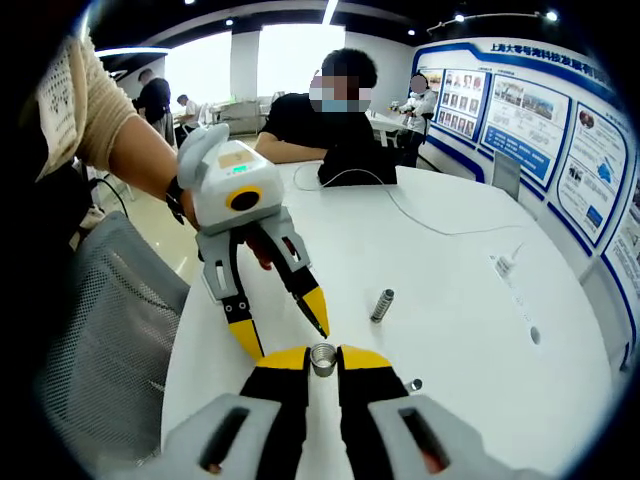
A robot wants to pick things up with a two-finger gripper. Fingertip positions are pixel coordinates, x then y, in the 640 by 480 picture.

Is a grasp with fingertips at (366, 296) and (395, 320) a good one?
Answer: Yes

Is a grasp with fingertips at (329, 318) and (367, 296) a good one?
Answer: No

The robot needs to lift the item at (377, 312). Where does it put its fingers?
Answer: [[379, 293], [384, 323]]

